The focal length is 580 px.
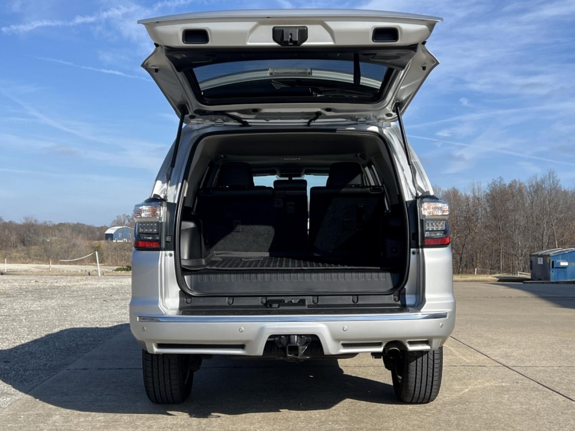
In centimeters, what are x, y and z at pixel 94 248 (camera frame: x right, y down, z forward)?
(-1531, 265, 4626)

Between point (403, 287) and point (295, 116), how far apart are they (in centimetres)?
139

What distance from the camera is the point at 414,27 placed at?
3.06m

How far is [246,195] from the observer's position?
15.3 feet

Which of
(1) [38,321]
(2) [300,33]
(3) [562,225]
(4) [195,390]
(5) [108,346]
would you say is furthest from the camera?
(3) [562,225]

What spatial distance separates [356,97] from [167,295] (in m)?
1.77

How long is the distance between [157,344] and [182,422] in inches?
25.0

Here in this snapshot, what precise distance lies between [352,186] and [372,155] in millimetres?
402

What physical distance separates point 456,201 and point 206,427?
5663 centimetres

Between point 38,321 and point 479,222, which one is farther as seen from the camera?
point 479,222

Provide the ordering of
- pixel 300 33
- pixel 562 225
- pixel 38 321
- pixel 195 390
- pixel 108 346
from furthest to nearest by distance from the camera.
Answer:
pixel 562 225
pixel 38 321
pixel 108 346
pixel 195 390
pixel 300 33

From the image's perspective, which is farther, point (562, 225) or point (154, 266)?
point (562, 225)

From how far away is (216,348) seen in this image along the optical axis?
3374 millimetres

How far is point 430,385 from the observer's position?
12.7 ft

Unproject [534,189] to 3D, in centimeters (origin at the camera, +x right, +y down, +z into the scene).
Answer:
(2466, -262, 5797)

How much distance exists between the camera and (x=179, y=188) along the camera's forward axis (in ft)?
12.3

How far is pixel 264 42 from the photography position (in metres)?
3.15

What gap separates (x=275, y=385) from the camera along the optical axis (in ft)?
15.5

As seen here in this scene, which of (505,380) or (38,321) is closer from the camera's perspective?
(505,380)

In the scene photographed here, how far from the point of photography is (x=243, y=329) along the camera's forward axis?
3.29m

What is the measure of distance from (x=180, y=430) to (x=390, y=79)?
2526 mm

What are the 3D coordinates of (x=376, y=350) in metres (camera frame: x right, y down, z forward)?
(0.52, 0.79, 3.38)

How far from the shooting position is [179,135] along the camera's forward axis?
3851 mm
